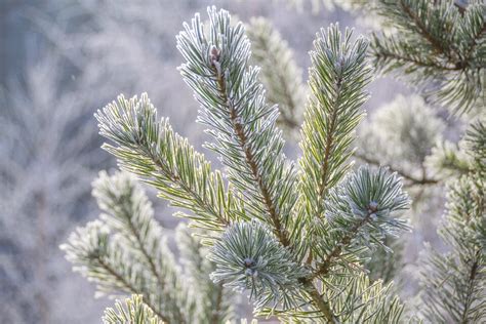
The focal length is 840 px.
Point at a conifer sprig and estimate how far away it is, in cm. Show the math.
Location: (239, 118)
Edge pixels: (198, 15), (288, 243)
Apparent size = √((288 - 198)² + (243 - 15)²) = 245 px
Physical size ≈ 16.4 cm
Distance = focal length × physical size / apparent size = 840 × 16.4 / 245 = 56.2 cm
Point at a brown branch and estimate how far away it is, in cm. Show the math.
Location: (253, 163)
Edge pixels: (214, 67), (286, 245)
Apparent size = √((286 - 214)² + (245 - 67)²) = 192 px
Physical size ≈ 13.5 cm
Distance = focal length × physical size / apparent size = 840 × 13.5 / 192 = 59.1 cm
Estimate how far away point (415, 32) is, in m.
0.797
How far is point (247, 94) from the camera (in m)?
0.555
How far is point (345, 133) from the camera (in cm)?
60.3
